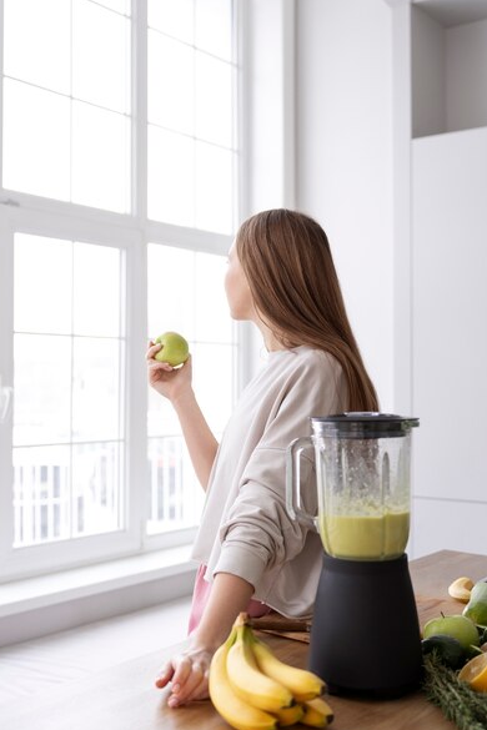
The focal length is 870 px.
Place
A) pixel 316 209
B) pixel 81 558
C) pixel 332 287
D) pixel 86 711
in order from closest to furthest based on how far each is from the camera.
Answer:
pixel 86 711 → pixel 332 287 → pixel 81 558 → pixel 316 209

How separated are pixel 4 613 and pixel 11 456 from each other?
0.54 m

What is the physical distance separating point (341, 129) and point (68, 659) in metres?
2.53

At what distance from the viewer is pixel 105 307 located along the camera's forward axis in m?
3.47

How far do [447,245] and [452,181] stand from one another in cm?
24

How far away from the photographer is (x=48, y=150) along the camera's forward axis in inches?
128

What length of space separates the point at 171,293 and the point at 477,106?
4.99ft

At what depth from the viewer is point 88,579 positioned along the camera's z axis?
312 centimetres

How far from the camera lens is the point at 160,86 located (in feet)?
12.4

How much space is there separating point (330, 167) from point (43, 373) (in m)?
1.66

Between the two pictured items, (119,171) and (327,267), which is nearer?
(327,267)

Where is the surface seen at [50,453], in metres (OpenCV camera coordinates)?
(-0.71, 0.33, 3.21)

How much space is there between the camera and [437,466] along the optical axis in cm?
339

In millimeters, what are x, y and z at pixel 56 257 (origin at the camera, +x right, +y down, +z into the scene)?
(-696, -400, 3246)

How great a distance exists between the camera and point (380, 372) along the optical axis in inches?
148

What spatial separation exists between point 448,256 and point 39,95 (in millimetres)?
1669

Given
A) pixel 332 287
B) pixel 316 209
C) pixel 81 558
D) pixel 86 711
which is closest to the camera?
pixel 86 711

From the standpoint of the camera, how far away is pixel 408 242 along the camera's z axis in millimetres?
3534

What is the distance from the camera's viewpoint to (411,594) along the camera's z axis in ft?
3.40

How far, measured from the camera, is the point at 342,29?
3.92 metres

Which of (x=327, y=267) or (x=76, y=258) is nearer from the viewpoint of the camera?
(x=327, y=267)

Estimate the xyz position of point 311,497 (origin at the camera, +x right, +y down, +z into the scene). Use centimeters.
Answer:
(10, 19, 125)
